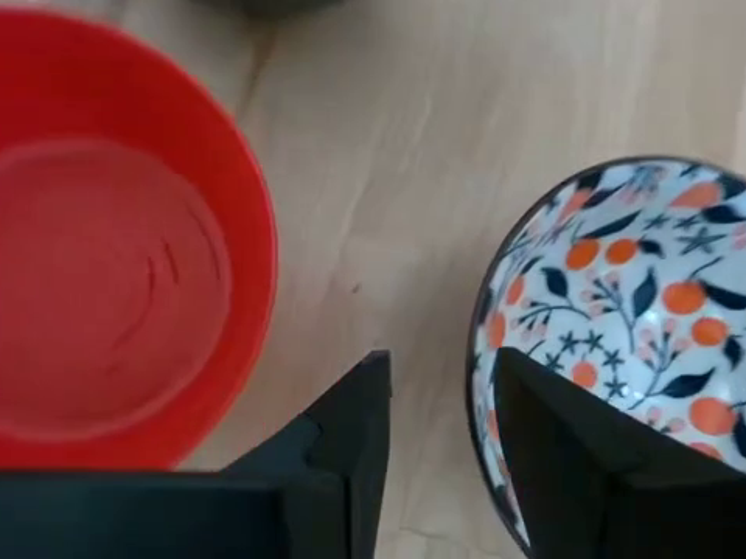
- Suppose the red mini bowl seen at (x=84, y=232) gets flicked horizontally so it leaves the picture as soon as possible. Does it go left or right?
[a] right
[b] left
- b
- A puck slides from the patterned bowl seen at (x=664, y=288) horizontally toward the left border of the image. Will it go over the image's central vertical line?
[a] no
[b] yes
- b
